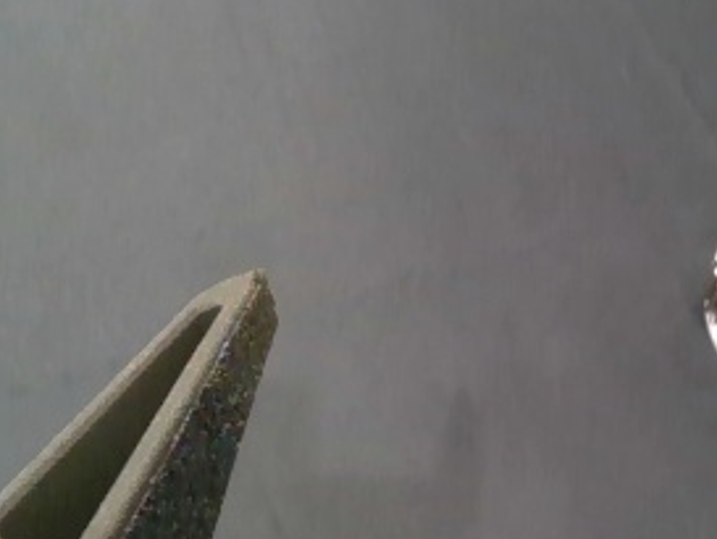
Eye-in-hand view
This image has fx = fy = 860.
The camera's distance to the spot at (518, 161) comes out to 487 mm.
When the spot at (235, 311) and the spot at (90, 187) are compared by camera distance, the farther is the spot at (90, 187).
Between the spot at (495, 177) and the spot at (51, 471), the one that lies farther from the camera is the spot at (495, 177).
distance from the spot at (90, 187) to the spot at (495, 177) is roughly 212 mm
